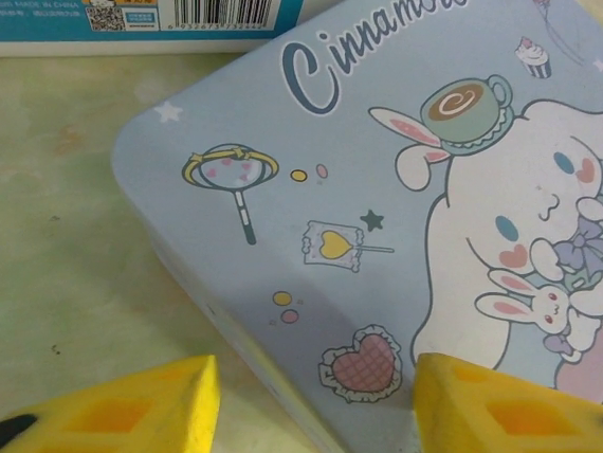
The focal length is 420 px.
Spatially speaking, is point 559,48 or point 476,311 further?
point 559,48

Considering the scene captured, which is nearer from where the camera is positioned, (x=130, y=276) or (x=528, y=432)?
(x=528, y=432)

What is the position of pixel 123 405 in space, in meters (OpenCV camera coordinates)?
(-0.031, 0.031, 0.072)

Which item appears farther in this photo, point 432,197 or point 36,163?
point 36,163

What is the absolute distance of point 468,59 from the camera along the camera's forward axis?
0.130 m

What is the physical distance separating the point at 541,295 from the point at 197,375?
89mm

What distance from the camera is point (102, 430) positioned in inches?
2.87

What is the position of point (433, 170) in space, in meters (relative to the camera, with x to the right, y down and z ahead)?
(0.037, -0.015, 0.114)

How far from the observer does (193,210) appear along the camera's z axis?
98 mm

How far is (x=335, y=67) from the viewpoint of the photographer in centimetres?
11.9

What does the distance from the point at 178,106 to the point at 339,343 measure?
0.231 feet

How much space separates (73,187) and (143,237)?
3.4 centimetres

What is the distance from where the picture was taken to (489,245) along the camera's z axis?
111mm

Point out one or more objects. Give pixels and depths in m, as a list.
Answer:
- pale blue cartoon tin (396, 177): 0.111 m
- label (174, 11): 0.161 m

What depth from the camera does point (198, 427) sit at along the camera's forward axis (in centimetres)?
8.0

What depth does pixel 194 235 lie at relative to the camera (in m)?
0.096

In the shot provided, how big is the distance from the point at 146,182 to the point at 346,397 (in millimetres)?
67

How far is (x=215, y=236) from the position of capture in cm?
9.7
